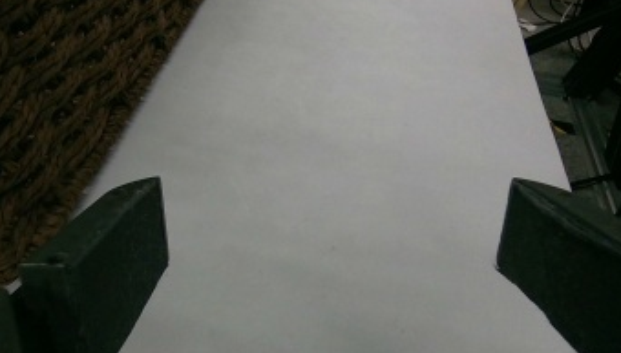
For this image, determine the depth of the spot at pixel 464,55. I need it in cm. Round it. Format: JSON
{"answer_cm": 25}
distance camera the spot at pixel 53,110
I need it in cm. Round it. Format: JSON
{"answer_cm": 14}
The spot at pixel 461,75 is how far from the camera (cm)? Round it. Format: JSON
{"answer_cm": 24}
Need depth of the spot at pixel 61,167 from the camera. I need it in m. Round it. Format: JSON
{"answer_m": 0.14}
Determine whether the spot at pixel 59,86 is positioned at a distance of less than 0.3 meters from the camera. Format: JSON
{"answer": true}
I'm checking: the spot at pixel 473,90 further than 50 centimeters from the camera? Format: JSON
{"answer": false}
